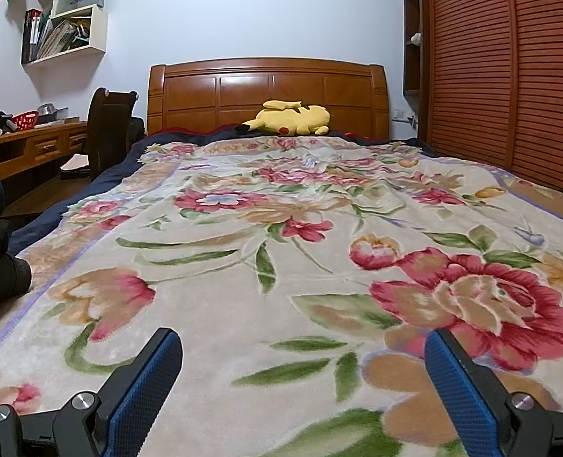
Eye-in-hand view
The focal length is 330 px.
(1) What's the distance to the slatted wardrobe @ (x=553, y=45) from the camera position?
(A) 91mm
(B) 660mm
(C) 341mm
(D) 176mm
Solution: B
(2) Who is nearer to the camera, the floral blanket @ (x=311, y=270) or pixel (x=41, y=118)?
(A) the floral blanket @ (x=311, y=270)
(B) pixel (x=41, y=118)
Solution: A
(3) From the camera, how far is pixel (x=143, y=136)?
(A) 2889mm
(B) 1005mm
(C) 1704mm
Solution: C
